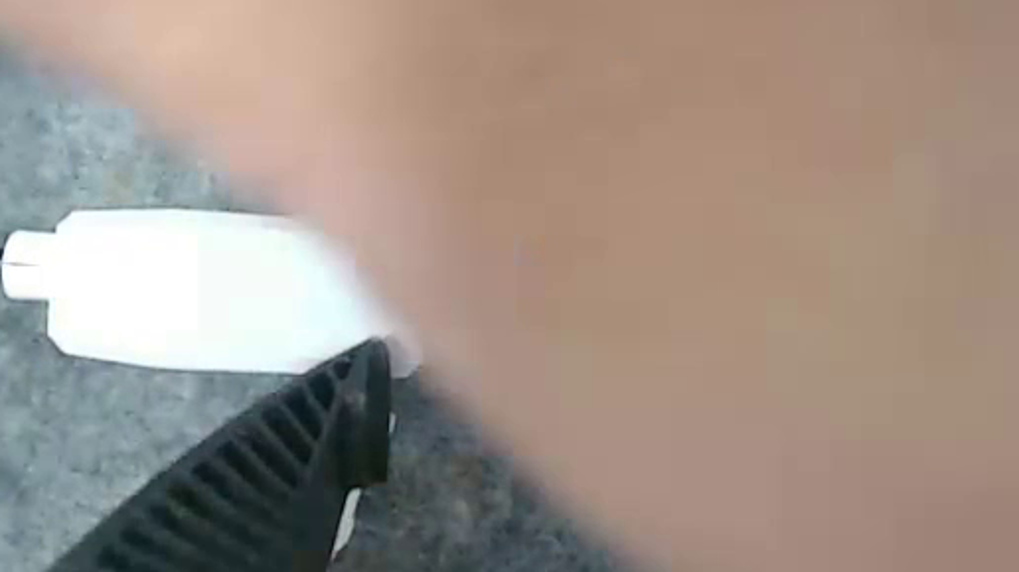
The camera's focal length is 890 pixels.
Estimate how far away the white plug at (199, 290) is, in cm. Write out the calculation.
Physical span ~ 5.6 cm
Endpoints: (2, 282), (369, 297)
Apparent span = sqrt((369 - 2)**2 + (297 - 282)**2) = 367 px
Distance = focal length * physical span / apparent span = 890 * 5.6 / 367 = 13.6 cm
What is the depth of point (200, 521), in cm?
9.7
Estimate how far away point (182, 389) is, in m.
0.140
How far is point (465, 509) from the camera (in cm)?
14.4
